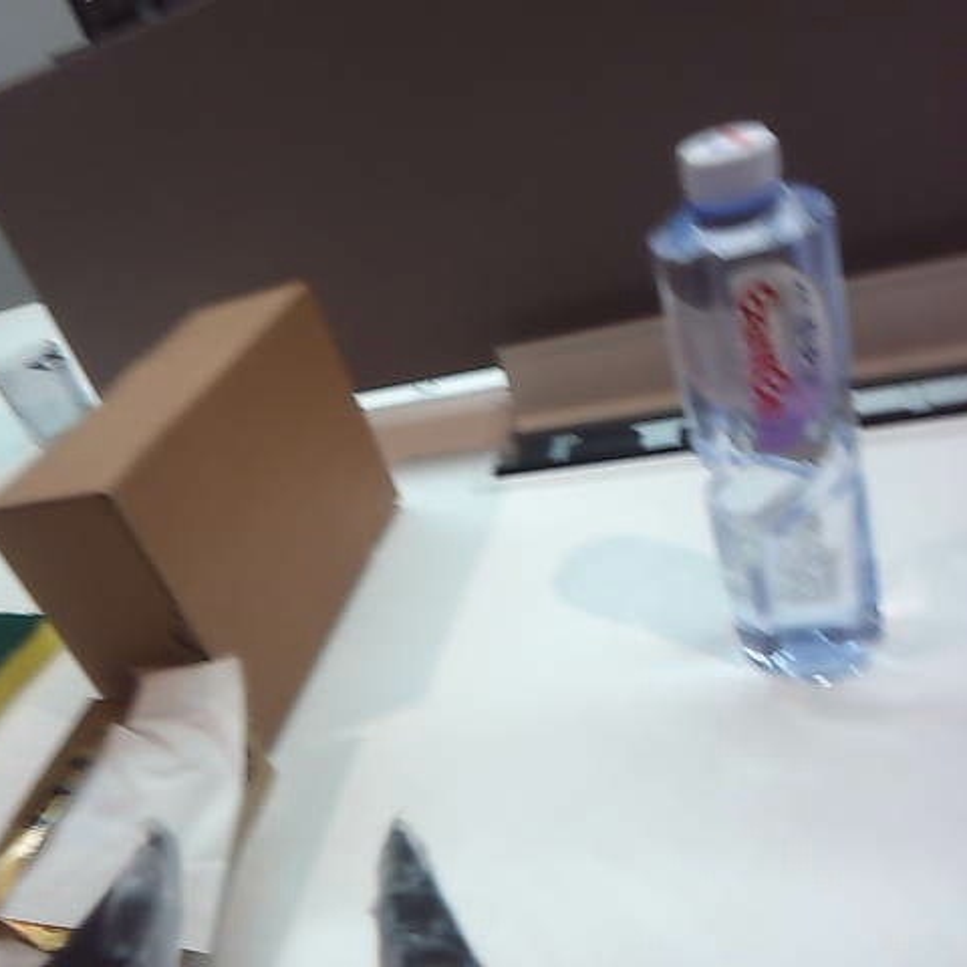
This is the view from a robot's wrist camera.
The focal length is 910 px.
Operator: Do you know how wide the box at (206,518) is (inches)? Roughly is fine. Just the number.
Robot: 9
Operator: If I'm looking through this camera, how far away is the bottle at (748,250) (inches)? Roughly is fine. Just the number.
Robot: 12
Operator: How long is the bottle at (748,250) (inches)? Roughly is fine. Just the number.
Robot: 9
